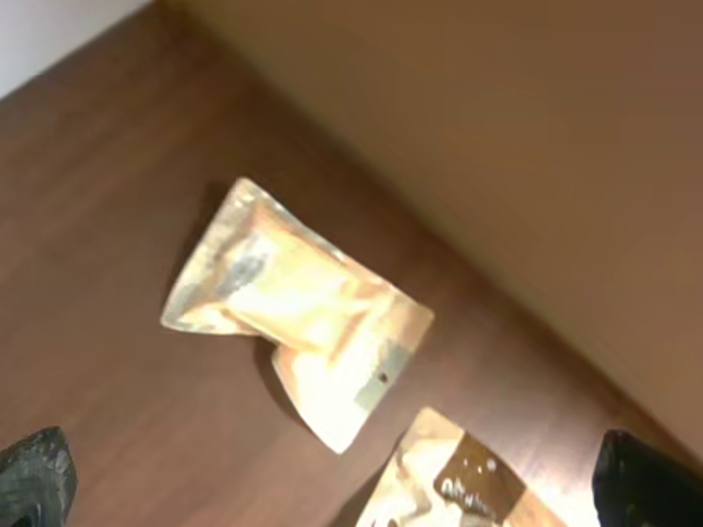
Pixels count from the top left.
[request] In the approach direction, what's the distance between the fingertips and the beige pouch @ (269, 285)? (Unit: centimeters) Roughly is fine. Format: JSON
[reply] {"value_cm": 35}
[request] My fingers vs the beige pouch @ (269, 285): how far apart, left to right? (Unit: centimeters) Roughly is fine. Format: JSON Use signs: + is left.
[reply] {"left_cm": 6}
